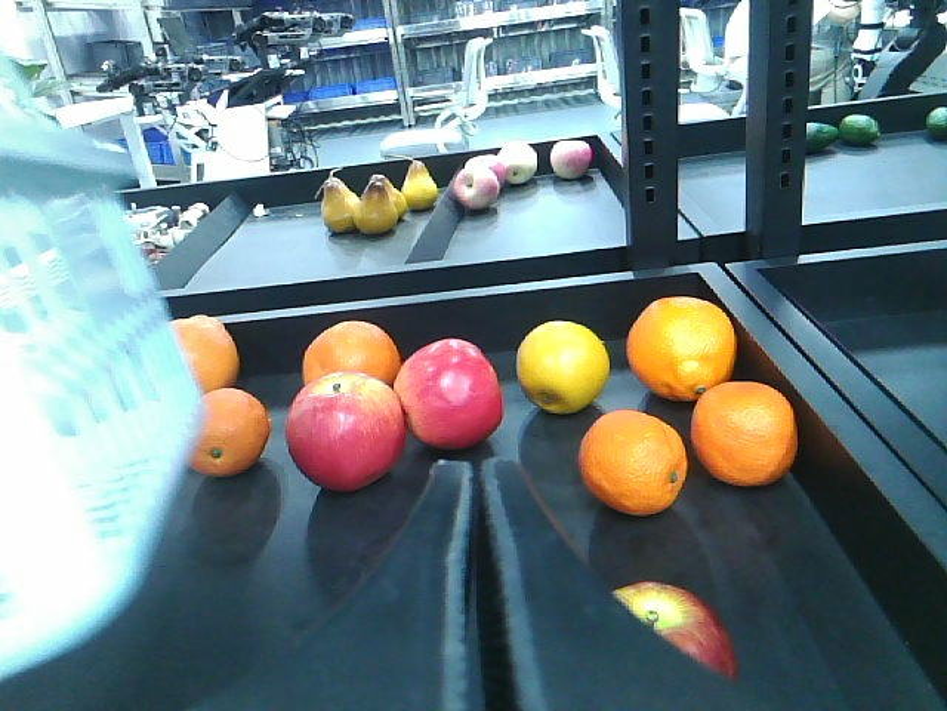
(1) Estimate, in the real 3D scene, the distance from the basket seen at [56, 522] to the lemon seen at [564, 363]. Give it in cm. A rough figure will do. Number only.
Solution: 44
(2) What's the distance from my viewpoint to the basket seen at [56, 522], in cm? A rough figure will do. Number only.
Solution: 26
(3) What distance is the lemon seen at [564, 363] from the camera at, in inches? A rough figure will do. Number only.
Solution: 25
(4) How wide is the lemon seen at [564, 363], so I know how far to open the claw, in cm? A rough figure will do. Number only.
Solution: 8
